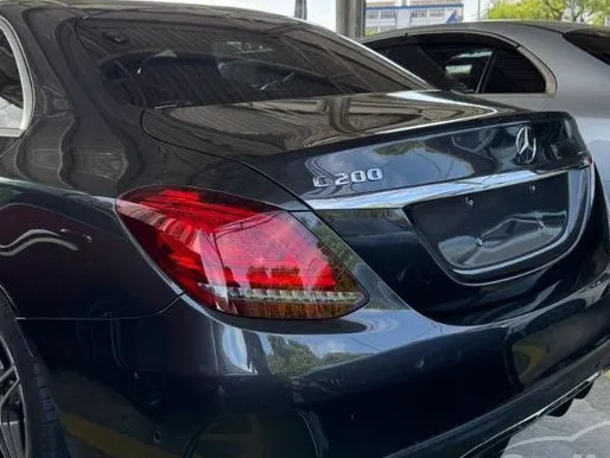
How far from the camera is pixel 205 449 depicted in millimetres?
1478

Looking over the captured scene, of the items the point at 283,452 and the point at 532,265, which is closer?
the point at 283,452

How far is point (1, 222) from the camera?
1883 millimetres

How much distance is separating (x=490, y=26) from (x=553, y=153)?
2.69 meters

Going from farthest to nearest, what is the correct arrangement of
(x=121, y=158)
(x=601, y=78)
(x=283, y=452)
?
(x=601, y=78), (x=121, y=158), (x=283, y=452)

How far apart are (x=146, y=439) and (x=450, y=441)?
0.65m

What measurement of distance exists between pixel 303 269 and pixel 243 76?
0.99 m

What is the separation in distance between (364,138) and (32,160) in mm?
879

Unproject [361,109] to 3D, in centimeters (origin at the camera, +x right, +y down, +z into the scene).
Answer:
(15, -32, 201)

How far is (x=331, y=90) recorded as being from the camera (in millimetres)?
2362

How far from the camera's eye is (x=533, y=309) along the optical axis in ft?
5.98

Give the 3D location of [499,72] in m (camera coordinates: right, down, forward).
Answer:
(1.11, -0.91, 4.40)

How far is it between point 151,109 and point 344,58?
1.03 m

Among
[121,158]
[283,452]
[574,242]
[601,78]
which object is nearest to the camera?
[283,452]

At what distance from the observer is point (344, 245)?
1.53 metres

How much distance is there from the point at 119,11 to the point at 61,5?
0.19 metres

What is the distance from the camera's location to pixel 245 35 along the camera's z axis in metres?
2.57

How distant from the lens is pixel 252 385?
1437mm

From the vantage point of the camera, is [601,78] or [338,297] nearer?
[338,297]

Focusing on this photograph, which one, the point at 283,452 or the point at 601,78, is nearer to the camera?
the point at 283,452

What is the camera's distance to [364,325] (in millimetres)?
1531

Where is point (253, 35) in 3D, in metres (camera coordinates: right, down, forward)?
(-0.18, -0.69, 2.60)

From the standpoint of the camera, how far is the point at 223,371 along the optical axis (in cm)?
144
